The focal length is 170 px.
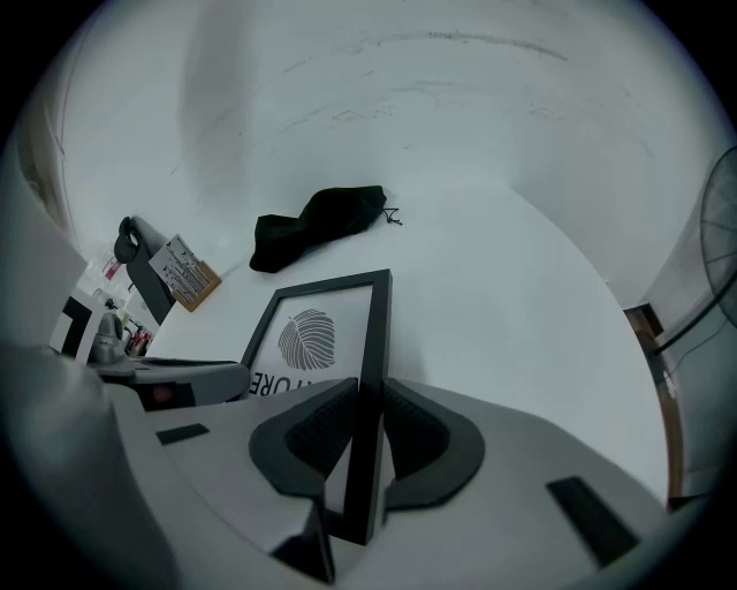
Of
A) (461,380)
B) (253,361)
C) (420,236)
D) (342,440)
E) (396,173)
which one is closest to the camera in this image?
(342,440)

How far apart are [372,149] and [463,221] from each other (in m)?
0.23

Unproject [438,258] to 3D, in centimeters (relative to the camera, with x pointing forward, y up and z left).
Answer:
(20.2, 4.3, -8.4)

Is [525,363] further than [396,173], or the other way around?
[396,173]

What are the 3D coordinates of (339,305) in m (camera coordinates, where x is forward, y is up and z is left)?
(0.157, -0.011, 0.028)

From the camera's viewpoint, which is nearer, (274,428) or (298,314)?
(274,428)

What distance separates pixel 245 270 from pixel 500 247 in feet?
1.47

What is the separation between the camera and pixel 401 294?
0.596 feet

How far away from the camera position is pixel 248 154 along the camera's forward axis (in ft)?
0.97

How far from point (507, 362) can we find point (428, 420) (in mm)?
95

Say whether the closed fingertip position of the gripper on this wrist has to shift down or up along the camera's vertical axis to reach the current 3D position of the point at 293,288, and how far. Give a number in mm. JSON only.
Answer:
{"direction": "up", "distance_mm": 59}

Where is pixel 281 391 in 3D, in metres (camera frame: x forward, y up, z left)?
(0.129, -0.084, 0.075)

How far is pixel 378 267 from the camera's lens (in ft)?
0.71

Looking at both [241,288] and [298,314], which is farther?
[241,288]

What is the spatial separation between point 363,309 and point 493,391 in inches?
4.80

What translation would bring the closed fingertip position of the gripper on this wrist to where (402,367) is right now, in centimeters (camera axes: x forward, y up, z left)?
(2.7, -0.6, -3.4)

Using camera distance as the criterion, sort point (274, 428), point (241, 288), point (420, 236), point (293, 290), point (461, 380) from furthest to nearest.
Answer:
point (241, 288) → point (420, 236) → point (293, 290) → point (461, 380) → point (274, 428)

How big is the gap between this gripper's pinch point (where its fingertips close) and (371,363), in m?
0.02

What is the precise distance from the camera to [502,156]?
25.1cm

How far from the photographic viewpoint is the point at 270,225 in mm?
345

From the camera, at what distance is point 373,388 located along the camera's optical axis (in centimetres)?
11.0

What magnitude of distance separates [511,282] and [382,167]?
0.33m

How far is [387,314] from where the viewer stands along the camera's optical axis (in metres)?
0.14

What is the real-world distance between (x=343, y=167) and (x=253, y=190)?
0.25 metres

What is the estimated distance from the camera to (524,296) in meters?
0.14

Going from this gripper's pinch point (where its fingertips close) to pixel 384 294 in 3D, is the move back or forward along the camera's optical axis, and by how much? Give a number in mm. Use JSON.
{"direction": "forward", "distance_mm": 42}

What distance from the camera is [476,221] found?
23.4 cm
